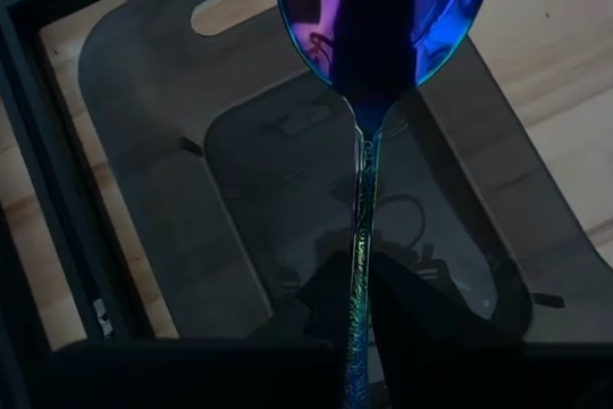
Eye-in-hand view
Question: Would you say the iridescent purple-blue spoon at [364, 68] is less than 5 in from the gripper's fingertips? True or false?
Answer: true

